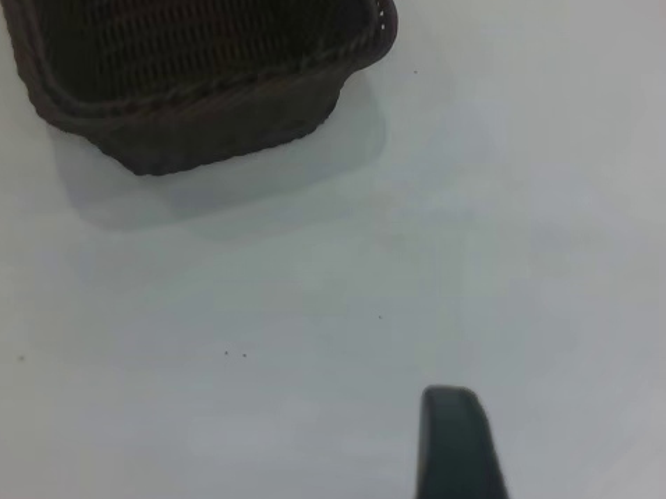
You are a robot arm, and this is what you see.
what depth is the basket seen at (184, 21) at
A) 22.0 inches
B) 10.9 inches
A) 22.0 inches
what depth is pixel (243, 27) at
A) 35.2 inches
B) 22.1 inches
B) 22.1 inches
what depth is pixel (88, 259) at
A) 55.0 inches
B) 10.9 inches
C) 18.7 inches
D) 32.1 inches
C) 18.7 inches
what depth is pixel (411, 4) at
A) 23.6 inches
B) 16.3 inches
A) 23.6 inches
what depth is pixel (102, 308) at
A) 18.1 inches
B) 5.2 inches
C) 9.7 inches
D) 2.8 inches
A) 18.1 inches
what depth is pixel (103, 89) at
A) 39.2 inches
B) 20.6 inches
B) 20.6 inches
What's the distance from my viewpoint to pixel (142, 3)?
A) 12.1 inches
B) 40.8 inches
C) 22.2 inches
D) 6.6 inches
C) 22.2 inches
